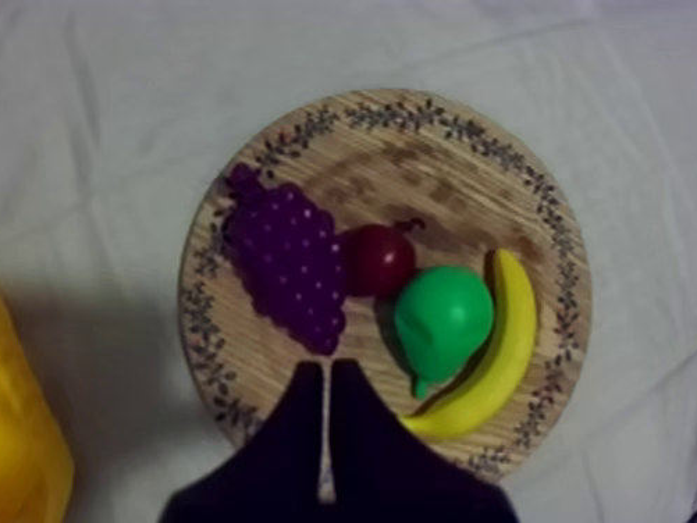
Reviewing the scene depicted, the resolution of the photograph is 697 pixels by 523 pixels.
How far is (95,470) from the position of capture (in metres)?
0.342

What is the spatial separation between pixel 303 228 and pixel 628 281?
0.309 metres

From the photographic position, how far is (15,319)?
1.133ft

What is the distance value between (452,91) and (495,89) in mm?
43

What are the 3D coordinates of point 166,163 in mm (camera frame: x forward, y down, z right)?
(384, -74, -136)

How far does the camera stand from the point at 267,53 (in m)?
0.412

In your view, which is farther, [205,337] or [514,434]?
[514,434]

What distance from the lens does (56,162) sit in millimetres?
367

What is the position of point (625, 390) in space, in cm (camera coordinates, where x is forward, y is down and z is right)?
(43.4, 11.6, 25.4)

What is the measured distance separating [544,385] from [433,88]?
26.3cm

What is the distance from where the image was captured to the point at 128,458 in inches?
13.76

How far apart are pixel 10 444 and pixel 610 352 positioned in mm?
502

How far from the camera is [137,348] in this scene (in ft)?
1.189

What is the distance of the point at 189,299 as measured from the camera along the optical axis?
365 mm

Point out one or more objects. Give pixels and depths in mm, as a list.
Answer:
- small red fruit (377,260): 360 mm
- grey-white cloth (54,111): 371 mm
- yellow toy banana (500,355): 378 mm
- green toy pear (444,320): 346 mm

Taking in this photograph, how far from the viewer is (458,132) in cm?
42.2

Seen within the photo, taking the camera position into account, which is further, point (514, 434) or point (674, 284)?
point (674, 284)

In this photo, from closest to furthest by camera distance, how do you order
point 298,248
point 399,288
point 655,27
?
point 298,248, point 399,288, point 655,27
